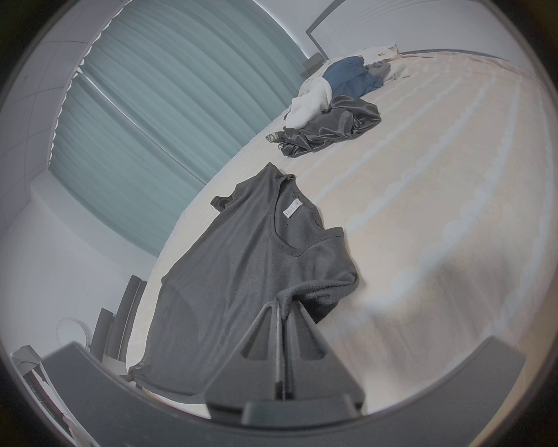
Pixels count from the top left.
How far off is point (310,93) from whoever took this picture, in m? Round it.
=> 0.30m
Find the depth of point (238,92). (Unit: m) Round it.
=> 1.12m
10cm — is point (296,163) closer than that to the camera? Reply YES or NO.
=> NO
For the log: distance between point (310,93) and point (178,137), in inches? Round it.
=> 61in
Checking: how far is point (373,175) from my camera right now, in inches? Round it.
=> 7in
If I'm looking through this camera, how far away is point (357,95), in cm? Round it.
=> 33cm
